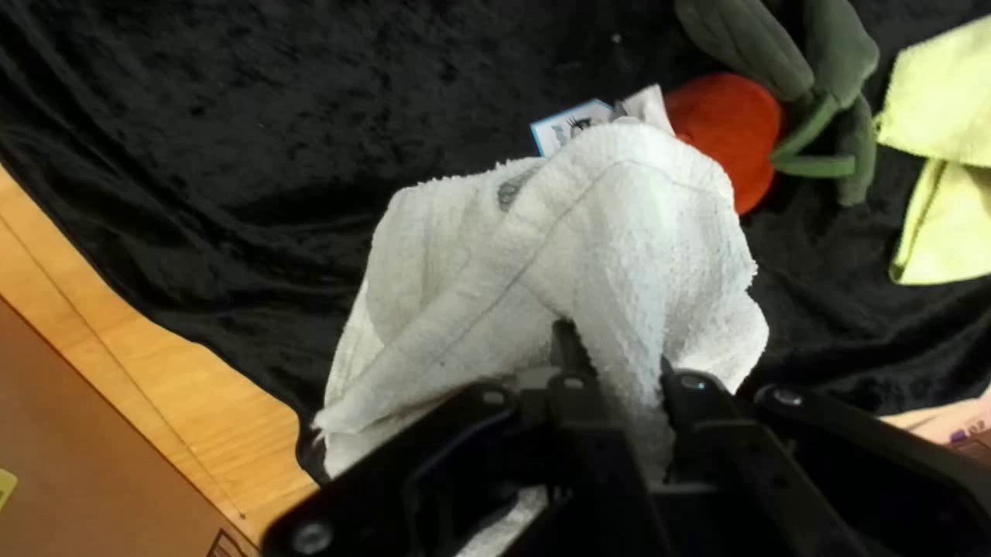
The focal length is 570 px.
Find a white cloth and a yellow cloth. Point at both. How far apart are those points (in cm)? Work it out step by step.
White cloth: at (614, 252), depth ≈ 13.8 cm
Yellow cloth: at (934, 118), depth ≈ 31.5 cm
Gap across the image ≈ 22.9 cm
Depth gap = 31.5 - 13.8 = 17.7 cm
Total distance = sqrt(gap across the image^2 + depth gap^2) = sqrt(22.9^2 + 17.7^2) = 28.9 cm
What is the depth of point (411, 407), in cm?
15.5
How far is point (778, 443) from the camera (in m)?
0.098
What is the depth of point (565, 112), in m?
0.319
